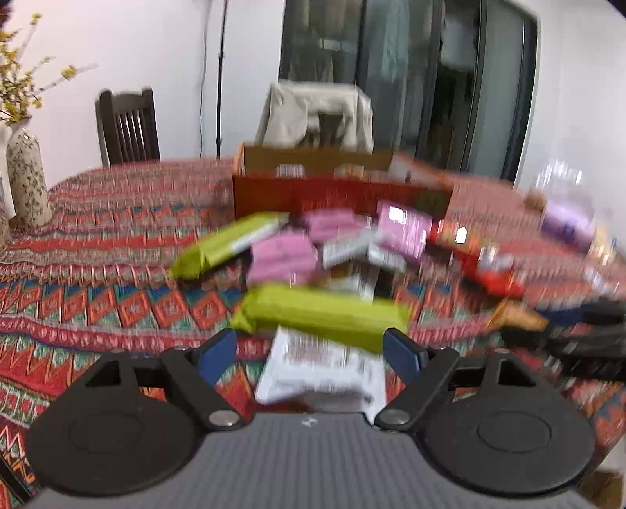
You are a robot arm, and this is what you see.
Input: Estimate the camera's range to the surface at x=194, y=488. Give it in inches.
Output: 1.4 in.
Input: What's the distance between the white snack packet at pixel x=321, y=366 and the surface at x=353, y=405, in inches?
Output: 1.3 in.
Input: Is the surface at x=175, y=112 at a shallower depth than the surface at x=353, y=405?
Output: No.
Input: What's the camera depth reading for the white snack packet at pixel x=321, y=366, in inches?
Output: 7.0 in.
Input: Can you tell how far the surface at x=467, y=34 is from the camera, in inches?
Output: 79.1 in.
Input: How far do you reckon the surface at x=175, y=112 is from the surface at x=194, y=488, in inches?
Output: 62.7 in.
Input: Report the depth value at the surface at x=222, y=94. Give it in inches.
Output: 60.8 in.
